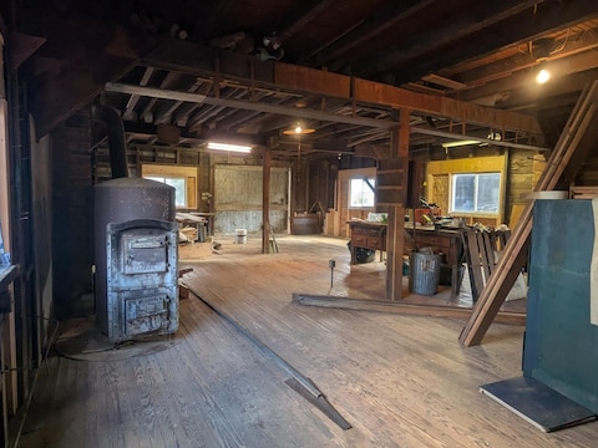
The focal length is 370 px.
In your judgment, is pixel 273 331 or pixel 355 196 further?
pixel 355 196

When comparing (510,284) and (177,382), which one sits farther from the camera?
(510,284)

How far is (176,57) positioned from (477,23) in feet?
8.33

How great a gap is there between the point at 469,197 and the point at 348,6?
6.78 meters

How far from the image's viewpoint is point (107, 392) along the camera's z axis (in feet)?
7.96

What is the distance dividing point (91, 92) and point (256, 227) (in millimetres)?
9856

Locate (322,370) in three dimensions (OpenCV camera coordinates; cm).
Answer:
(17, 109, 278)

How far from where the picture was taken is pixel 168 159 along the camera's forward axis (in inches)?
424

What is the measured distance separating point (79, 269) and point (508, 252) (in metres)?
4.17

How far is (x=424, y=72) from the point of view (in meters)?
4.27

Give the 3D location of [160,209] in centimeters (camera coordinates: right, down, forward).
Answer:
(-122, -13, 326)

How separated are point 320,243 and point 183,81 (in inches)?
271

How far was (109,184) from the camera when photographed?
3.17 metres

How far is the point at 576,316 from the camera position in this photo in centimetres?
231

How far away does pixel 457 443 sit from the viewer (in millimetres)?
1967

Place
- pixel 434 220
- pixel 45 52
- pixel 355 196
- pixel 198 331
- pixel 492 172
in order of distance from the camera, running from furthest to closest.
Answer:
pixel 355 196 > pixel 492 172 > pixel 434 220 > pixel 198 331 > pixel 45 52

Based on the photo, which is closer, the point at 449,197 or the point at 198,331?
the point at 198,331

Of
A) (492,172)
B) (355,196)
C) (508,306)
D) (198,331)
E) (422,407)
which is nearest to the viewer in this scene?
(422,407)

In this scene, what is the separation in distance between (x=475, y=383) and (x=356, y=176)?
9402 mm

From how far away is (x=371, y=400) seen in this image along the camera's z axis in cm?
238

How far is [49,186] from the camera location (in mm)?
3622

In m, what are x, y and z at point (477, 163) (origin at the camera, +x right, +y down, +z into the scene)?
(3.97, -1.34, 8.30)

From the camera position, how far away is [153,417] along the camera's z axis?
7.09 feet
